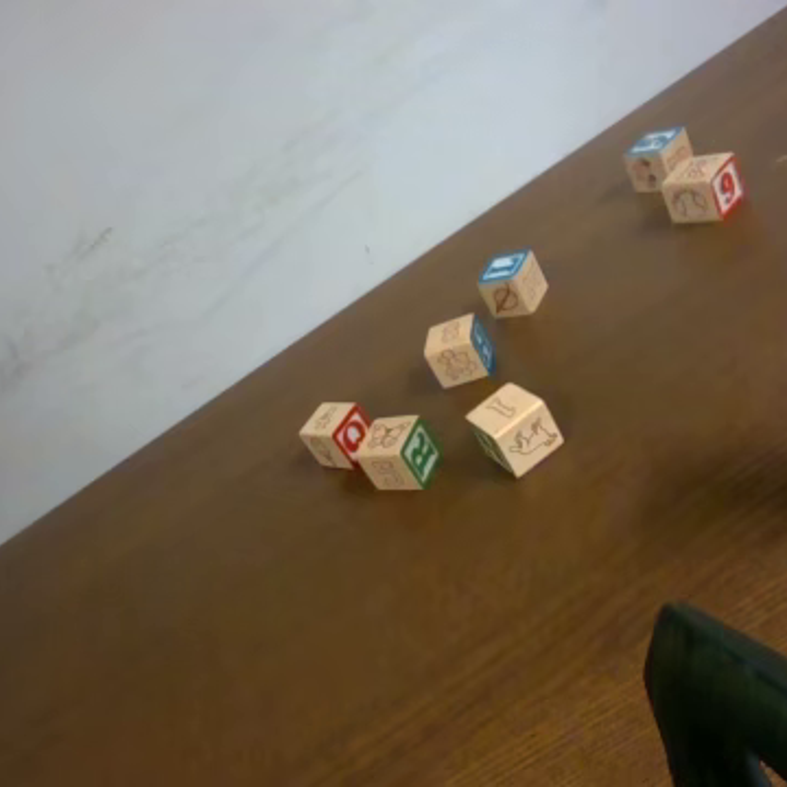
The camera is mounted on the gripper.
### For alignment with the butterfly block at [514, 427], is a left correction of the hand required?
no

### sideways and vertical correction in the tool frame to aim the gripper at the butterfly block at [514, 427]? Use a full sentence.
Aligning the claw with the butterfly block at [514, 427] in the tool frame takes 0.100 meters right and 0.091 meters down.

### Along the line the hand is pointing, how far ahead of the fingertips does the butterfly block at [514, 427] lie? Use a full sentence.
Along the tool axis, the butterfly block at [514, 427] sits beyond the tool tip by 0.229 meters.

